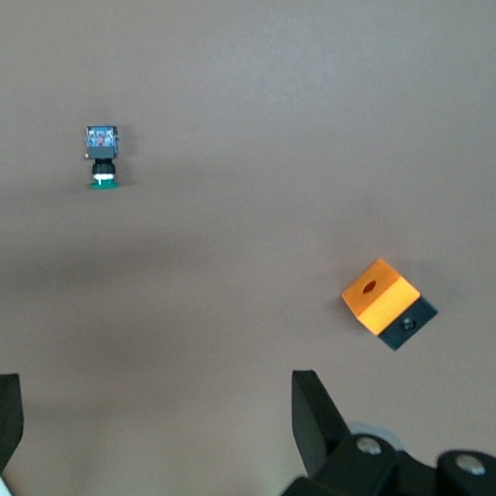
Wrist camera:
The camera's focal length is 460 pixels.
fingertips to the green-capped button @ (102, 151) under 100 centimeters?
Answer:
Yes.
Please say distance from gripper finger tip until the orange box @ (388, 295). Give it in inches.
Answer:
Around 17.7 inches, I'd say.
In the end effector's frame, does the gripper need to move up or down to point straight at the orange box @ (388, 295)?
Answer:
Move down.
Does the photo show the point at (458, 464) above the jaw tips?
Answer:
No.
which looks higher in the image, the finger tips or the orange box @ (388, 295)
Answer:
The orange box @ (388, 295) is higher in the image.
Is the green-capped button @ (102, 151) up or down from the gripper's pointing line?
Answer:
It's up.
